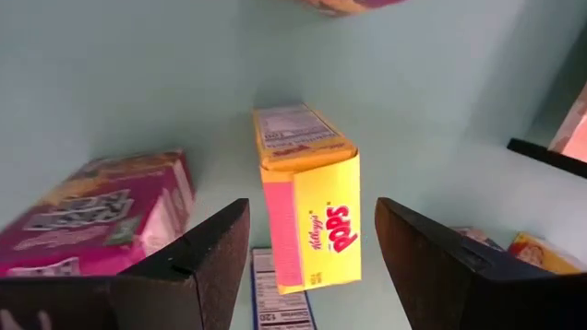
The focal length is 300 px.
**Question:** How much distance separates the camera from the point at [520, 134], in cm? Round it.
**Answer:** 28 cm.

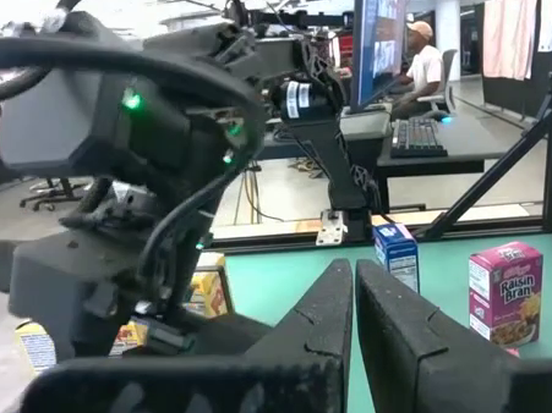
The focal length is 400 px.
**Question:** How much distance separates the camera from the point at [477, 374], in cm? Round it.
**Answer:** 4 cm.

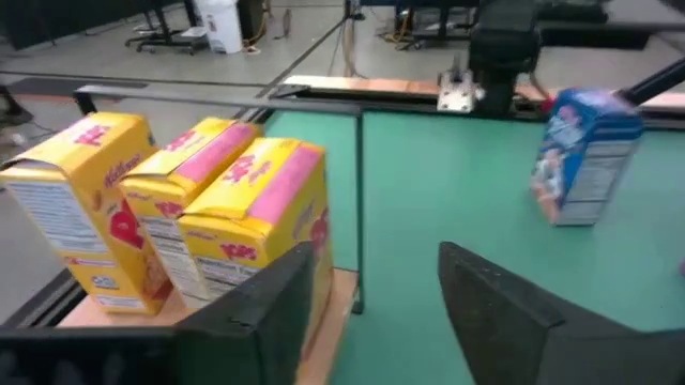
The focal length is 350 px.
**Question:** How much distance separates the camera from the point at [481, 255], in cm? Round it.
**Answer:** 33 cm.

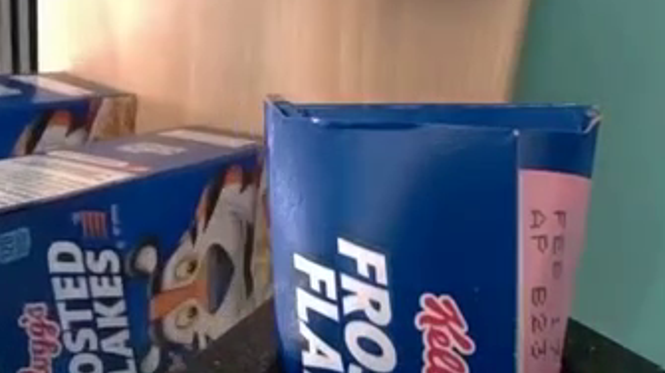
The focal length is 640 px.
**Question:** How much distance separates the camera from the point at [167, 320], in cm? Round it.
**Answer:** 17 cm.

